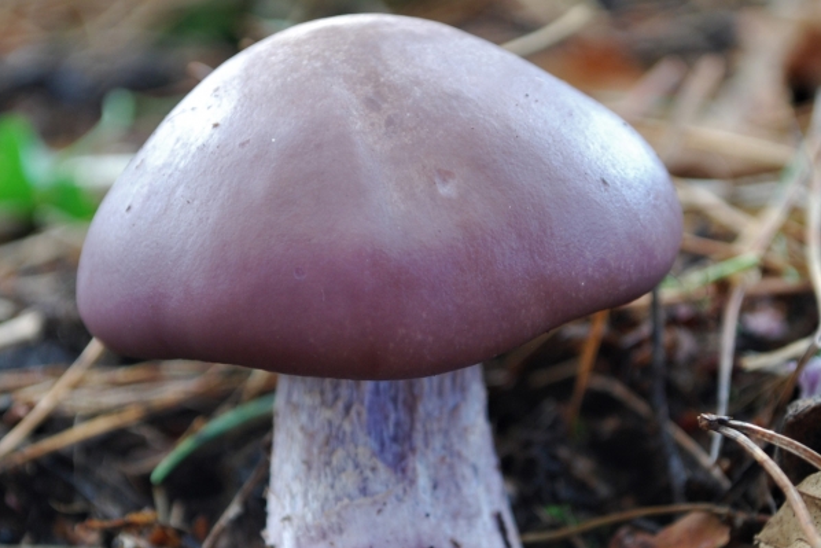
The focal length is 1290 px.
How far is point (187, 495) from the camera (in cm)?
21.0
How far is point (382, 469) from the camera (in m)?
0.173
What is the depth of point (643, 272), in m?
0.155
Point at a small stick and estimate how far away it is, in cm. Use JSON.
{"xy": [629, 518], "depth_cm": 18.5}
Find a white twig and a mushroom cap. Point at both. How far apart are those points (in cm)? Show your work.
White twig: pixel (552, 32), depth ≈ 30.2 cm
Mushroom cap: pixel (375, 209), depth ≈ 14.5 cm
Offset across the image ≈ 7.3 cm
Depth offset = 30.2 - 14.5 = 15.7 cm
Straight-line distance = sqrt(offset across the image^2 + depth offset^2) = sqrt(7.3^2 + 15.7^2) = 17.3 cm
